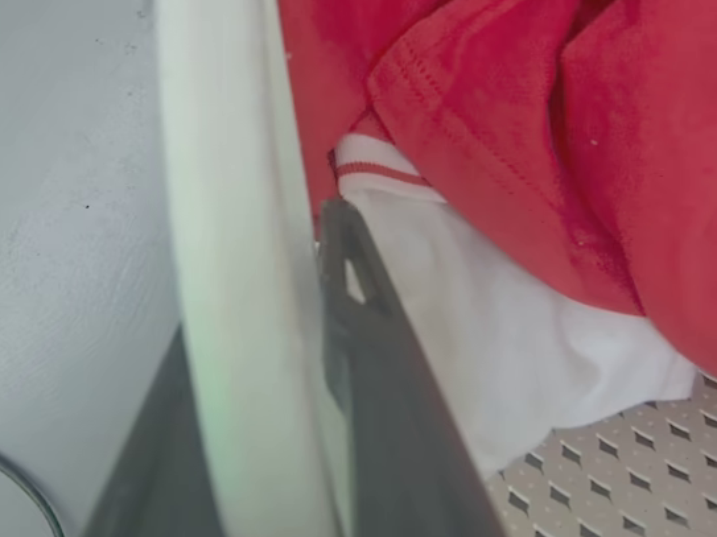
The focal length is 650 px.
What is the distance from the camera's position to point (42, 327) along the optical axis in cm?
40.3

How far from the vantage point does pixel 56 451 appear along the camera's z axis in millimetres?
422

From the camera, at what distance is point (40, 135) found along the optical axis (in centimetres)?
36.8

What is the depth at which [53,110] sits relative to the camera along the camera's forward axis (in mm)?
363

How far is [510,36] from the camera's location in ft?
0.67

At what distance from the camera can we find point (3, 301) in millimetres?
396

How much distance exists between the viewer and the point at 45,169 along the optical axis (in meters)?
0.37

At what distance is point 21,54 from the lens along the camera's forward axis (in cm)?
34.8
